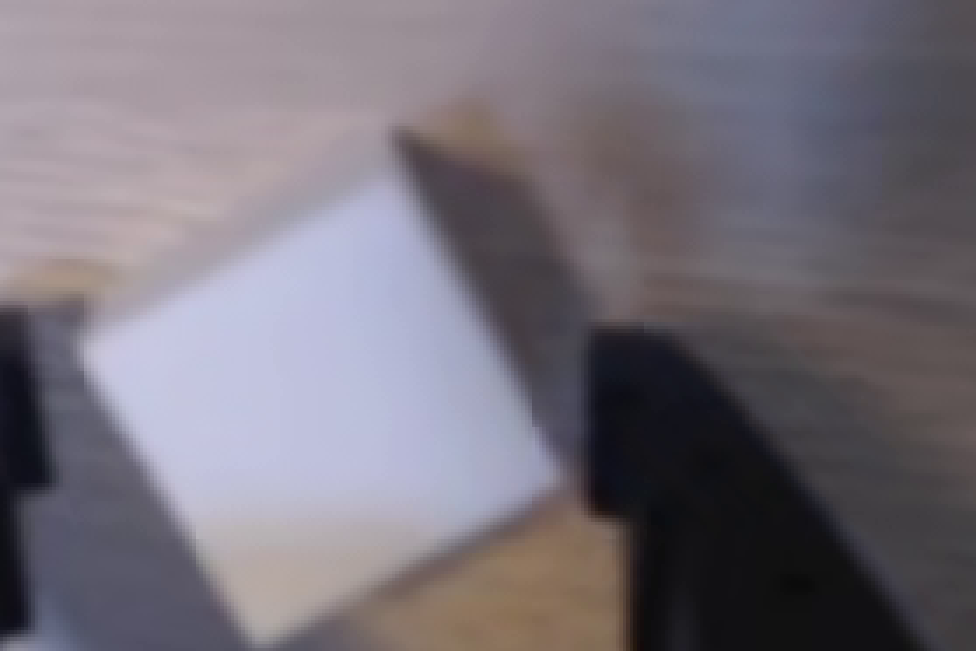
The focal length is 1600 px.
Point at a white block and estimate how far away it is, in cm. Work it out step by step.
Pixel: (306, 379)
Edge pixels: (229, 233), (406, 567)
Apparent size = √((406 − 229)² + (567 − 233)²) = 378 px
Actual size ≈ 2.7 cm
Distance = focal length × actual size / apparent size = 1600 × 2.7 / 378 = 11.4 cm
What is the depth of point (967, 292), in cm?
13.1
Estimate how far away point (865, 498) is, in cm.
13.3
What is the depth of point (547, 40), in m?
0.127
